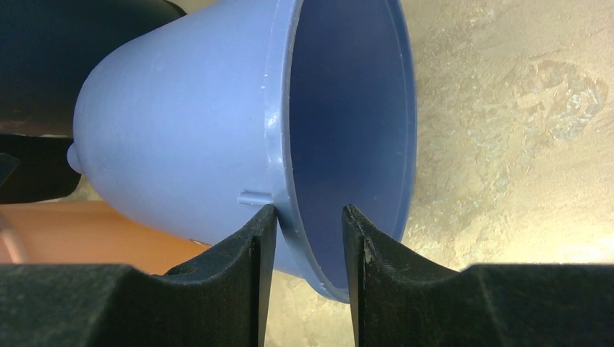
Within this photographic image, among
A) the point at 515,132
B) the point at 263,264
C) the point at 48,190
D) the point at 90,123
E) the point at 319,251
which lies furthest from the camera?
the point at 48,190

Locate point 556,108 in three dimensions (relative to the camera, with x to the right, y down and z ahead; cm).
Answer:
(22.2, -6.4, 28.1)

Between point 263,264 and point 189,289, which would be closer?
point 189,289

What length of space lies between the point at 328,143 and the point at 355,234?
176 mm

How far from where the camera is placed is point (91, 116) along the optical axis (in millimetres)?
246

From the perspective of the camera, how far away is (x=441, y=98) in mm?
322

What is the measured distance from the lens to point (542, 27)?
0.282 m

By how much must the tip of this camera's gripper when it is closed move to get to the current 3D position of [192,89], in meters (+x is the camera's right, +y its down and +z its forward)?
(-0.063, -0.064, 0.018)

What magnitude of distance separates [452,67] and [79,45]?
0.377 metres

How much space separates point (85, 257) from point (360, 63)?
0.330 metres

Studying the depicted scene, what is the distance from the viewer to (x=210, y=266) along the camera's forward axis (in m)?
0.077

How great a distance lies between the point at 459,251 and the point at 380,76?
199 millimetres

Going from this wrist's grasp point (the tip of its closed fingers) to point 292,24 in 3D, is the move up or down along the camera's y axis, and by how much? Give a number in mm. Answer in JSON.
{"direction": "up", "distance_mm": 81}

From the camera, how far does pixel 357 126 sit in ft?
0.881

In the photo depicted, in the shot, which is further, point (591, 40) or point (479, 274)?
point (591, 40)

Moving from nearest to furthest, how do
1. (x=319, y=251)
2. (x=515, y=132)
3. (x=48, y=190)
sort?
(x=319, y=251), (x=515, y=132), (x=48, y=190)

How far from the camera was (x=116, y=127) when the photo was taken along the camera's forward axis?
0.720 ft

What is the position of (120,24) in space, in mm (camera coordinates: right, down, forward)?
(-214, -171, 344)

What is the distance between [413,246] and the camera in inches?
13.52

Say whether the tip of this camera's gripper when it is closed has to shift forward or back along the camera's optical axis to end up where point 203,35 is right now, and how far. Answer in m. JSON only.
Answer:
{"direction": "forward", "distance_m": 0.022}

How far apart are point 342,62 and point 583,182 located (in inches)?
9.46

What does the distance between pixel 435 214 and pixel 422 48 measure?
17.7 cm

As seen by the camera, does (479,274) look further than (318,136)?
No

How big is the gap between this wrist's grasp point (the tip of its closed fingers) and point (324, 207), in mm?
107

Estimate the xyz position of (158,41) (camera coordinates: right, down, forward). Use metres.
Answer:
(-0.103, -0.091, 0.206)

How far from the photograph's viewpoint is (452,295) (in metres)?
0.040

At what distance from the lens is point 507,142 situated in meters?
0.299
